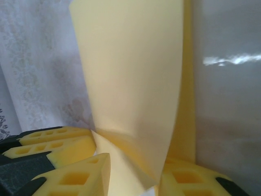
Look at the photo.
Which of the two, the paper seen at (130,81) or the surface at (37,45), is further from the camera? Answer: The surface at (37,45)
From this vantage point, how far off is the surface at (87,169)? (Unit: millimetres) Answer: 70 mm
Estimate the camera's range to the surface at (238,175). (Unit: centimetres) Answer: 6.7 cm
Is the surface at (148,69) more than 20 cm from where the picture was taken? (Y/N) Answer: N
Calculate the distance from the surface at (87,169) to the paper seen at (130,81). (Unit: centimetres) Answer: 5.4 cm
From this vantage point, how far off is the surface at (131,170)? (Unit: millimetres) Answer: 114 mm
